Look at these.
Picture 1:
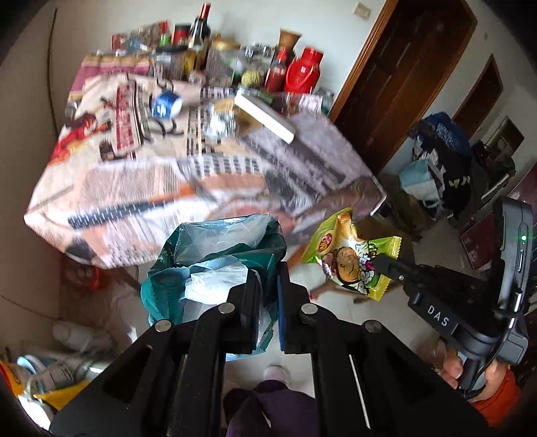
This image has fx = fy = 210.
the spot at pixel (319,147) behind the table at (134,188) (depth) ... 20.0cm
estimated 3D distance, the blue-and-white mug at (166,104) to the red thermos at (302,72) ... 43.2cm
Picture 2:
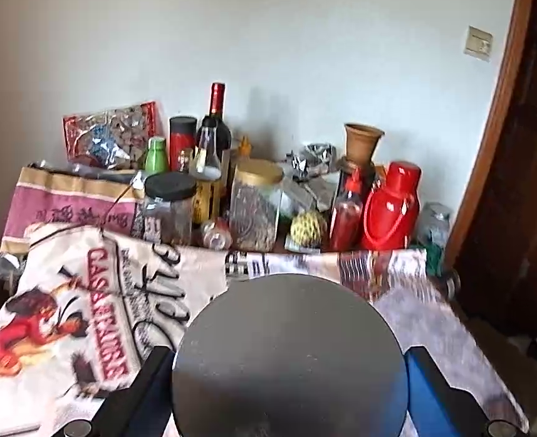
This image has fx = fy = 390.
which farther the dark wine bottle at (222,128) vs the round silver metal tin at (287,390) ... The dark wine bottle
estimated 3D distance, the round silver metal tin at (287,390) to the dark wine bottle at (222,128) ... 72.0cm
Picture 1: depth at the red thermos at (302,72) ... 53.4cm
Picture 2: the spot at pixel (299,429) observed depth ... 8.6cm
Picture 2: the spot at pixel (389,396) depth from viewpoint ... 9.2cm
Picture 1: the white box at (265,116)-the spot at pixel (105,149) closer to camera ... The spot at pixel (105,149)
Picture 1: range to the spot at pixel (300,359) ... 81.6cm
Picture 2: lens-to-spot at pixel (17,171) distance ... 88.7cm
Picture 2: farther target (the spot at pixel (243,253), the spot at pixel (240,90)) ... The spot at pixel (240,90)
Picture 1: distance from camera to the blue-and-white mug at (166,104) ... 35.0cm
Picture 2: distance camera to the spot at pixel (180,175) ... 66.3cm
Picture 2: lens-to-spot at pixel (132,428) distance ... 7.5cm
